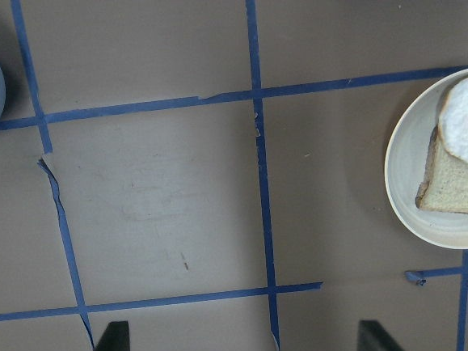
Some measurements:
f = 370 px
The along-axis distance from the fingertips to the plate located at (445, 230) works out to 28.0 centimetres.
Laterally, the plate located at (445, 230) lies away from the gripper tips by 25.9 centimetres right.
